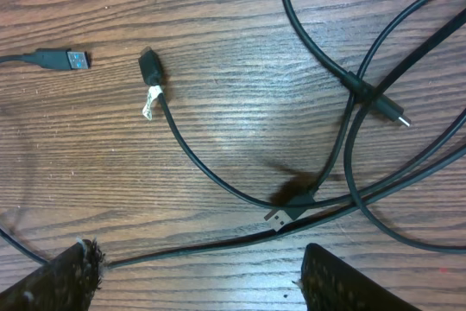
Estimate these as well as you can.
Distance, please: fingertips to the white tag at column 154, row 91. About 0.112 meters from the white tag at column 154, row 91.
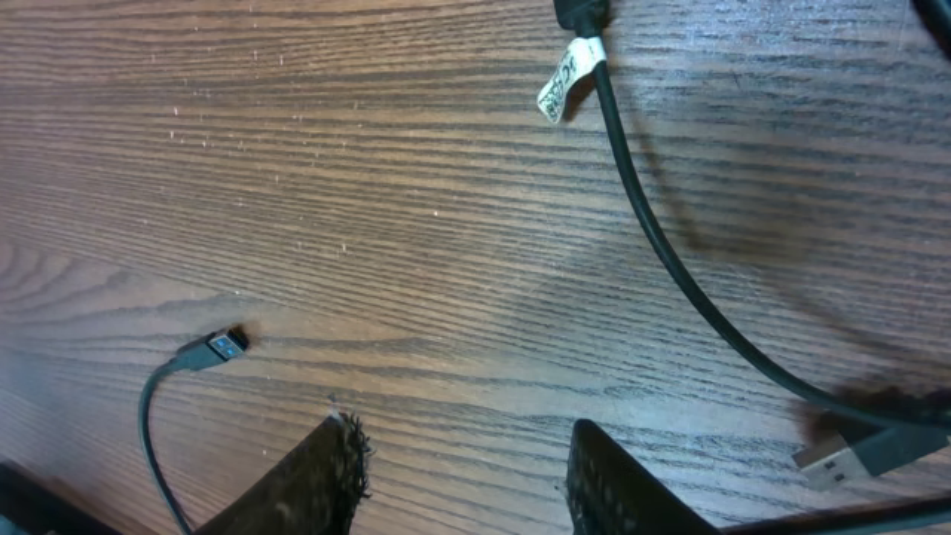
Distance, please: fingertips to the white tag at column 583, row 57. About 0.091 meters from the white tag at column 583, row 57.
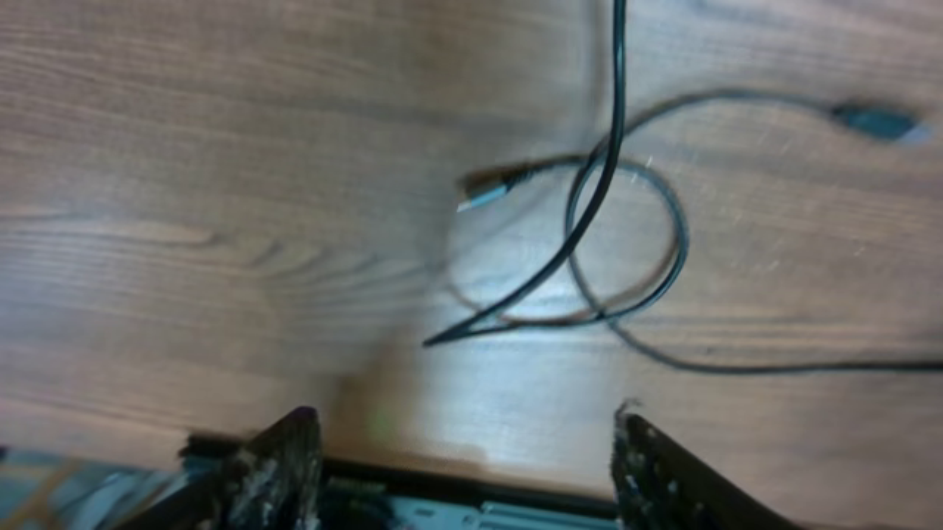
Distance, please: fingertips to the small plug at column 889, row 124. About 0.255 meters from the small plug at column 889, row 124.
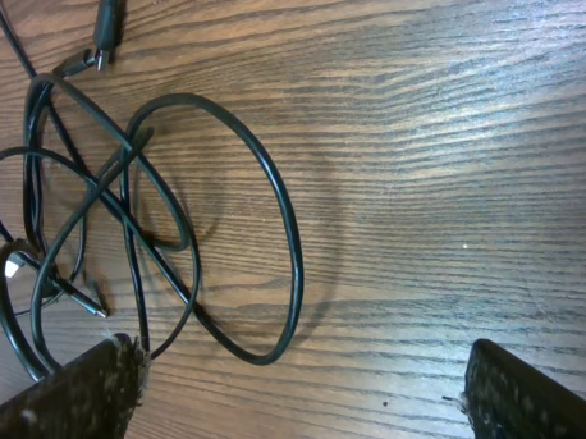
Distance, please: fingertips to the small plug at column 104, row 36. About 0.216 meters from the small plug at column 104, row 36.
